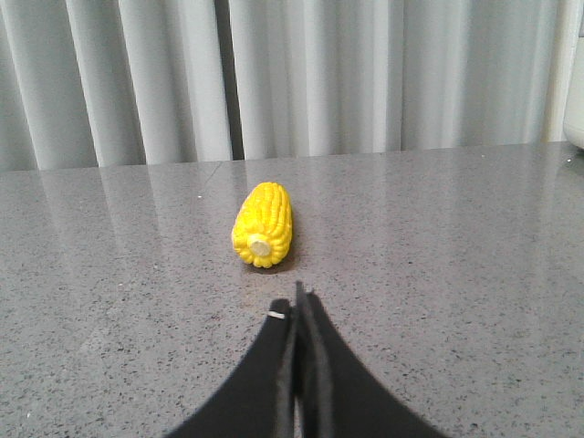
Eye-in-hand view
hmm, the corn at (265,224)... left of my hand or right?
Left.
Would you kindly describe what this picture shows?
A yellow object that looks like a toy ear of corn lies on a speckled grey surface, with a pale pleated curtain behind it and a dark pointed shape in the foreground.
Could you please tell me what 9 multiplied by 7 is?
It is 63.
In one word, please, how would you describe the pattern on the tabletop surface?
Speckled
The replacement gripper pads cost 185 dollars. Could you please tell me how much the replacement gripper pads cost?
The replacement gripper pads cost 185 dollars.
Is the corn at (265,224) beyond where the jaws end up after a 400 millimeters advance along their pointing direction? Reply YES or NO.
NO.
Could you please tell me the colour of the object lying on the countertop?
The object on the countertop is yellow.
